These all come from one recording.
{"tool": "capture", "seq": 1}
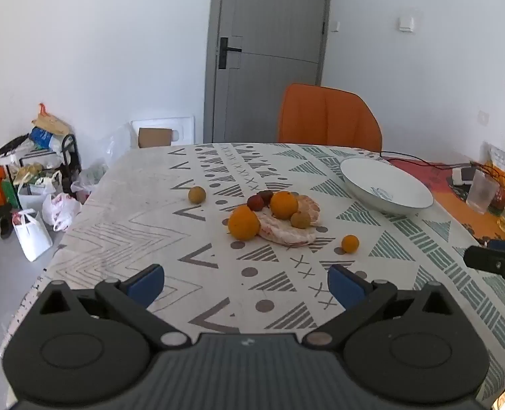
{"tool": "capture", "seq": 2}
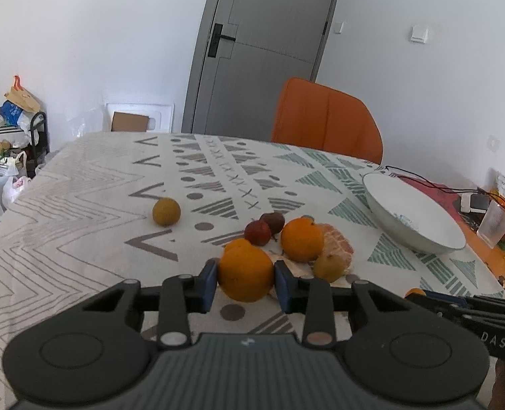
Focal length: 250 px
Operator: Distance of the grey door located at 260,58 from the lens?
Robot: The depth is 145.5 centimeters.
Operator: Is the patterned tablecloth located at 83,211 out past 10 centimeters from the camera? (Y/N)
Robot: Y
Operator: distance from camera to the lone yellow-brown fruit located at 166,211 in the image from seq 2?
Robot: 21.7 centimeters from the camera.
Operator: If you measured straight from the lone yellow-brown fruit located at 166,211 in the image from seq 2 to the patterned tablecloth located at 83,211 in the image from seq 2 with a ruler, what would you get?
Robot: That's roughly 9.0 centimeters.
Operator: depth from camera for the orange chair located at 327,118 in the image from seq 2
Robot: The camera is 81.7 centimeters from the orange chair located at 327,118 in the image from seq 2.
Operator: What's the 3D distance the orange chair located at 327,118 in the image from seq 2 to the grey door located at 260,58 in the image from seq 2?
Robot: approx 94.8 centimeters
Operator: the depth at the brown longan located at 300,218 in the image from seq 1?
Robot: Looks like 32.9 centimeters.
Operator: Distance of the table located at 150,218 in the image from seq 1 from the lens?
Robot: It's about 32.4 centimeters away.
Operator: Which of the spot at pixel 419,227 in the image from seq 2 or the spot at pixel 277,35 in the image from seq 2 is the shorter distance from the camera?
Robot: I'd say the spot at pixel 419,227 in the image from seq 2.
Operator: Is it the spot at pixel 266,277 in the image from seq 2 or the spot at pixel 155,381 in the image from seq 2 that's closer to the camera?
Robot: The spot at pixel 155,381 in the image from seq 2 is closer to the camera.
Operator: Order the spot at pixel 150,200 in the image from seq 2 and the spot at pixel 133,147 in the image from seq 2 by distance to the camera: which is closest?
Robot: Pretty sure it's the spot at pixel 150,200 in the image from seq 2.
